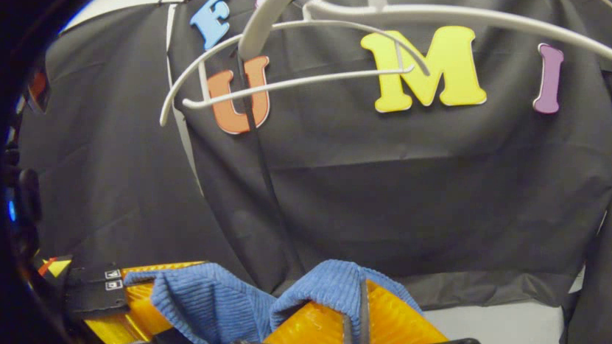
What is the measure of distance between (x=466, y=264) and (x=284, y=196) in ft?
2.868

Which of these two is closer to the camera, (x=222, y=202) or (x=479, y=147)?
(x=479, y=147)

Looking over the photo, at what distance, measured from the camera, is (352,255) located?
0.950 m

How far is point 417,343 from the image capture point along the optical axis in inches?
2.44

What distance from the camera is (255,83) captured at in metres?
0.770

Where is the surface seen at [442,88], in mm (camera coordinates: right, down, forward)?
(385, -302, 604)

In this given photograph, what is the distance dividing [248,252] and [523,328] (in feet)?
4.970

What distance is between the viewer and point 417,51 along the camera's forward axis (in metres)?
0.582

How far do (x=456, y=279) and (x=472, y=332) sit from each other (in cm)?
38.8

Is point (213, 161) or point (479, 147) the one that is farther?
point (213, 161)

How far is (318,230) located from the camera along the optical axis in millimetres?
927

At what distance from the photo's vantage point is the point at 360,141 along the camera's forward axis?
2.535 ft

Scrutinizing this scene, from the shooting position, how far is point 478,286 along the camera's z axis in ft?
2.690

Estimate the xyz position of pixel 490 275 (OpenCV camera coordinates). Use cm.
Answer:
(88.9, 54.6, 81.9)

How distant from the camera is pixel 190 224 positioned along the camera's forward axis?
0.880 m

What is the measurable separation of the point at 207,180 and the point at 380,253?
793mm

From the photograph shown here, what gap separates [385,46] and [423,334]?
2.540 ft

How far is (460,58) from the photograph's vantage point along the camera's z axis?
52.9 cm

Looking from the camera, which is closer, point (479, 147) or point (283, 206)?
point (479, 147)

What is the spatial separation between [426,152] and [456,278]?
2.378 ft

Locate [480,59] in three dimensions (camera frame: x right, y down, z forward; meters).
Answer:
(0.471, -0.404, 0.500)
